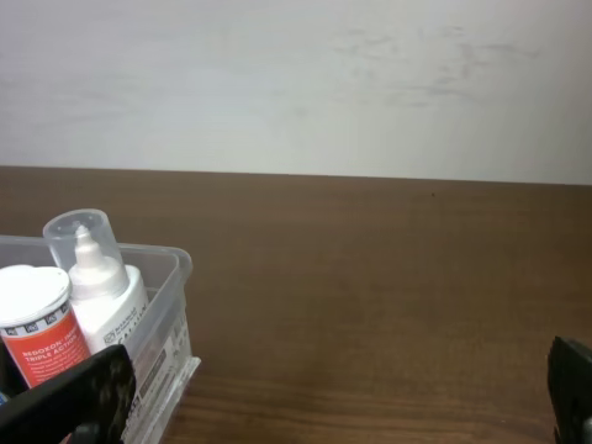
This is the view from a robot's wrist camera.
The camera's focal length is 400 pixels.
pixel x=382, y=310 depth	35.6cm
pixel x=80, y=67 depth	60.0cm
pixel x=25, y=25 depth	58.3cm
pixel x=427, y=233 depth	46.7cm
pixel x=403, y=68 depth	53.7cm
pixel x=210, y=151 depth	63.6cm
